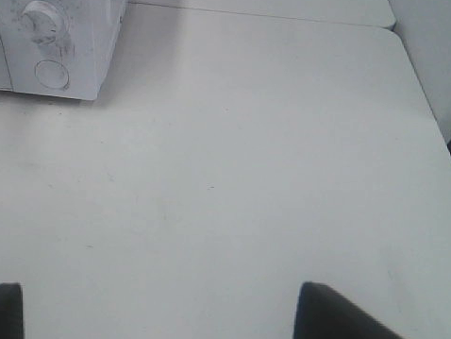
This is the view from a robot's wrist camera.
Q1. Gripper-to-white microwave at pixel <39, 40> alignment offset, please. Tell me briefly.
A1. Jog 10.7 cm left and 4.9 cm up.

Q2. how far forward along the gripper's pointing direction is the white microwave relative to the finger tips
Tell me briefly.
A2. 36.9 cm more.

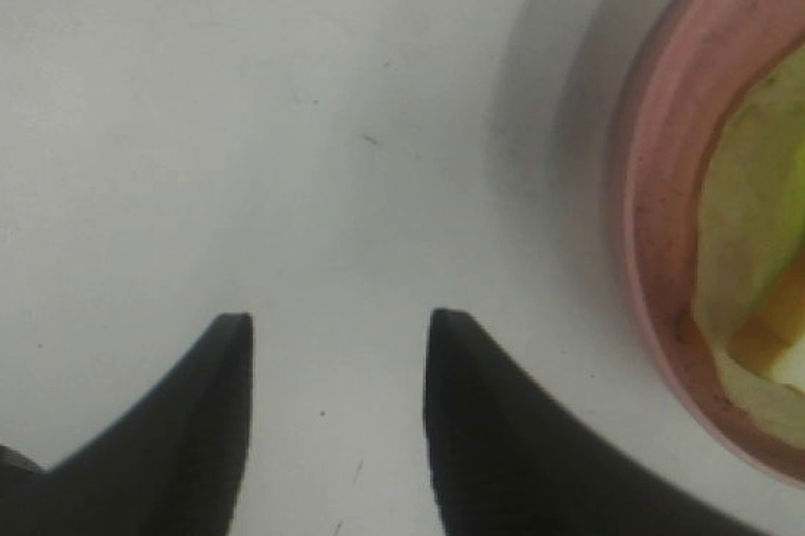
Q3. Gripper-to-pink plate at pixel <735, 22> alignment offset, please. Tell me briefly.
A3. Jog 13.6 cm right and 3.3 cm up.

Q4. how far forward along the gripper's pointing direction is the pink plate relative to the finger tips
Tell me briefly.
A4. 14.5 cm more.

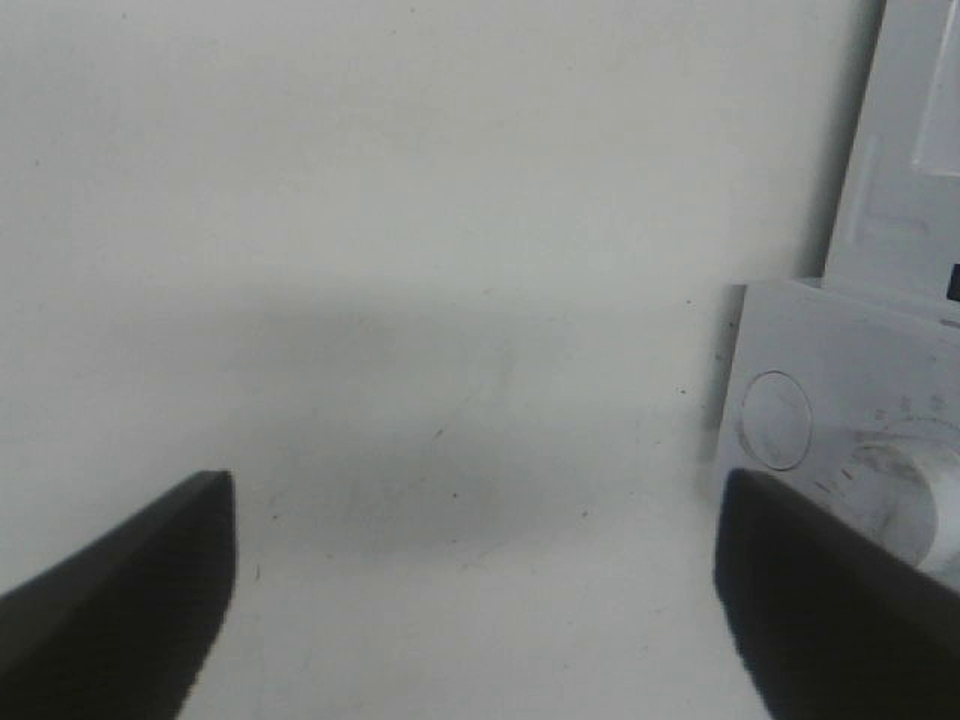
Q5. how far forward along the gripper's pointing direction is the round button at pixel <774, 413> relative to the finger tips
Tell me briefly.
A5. 14.3 cm more.

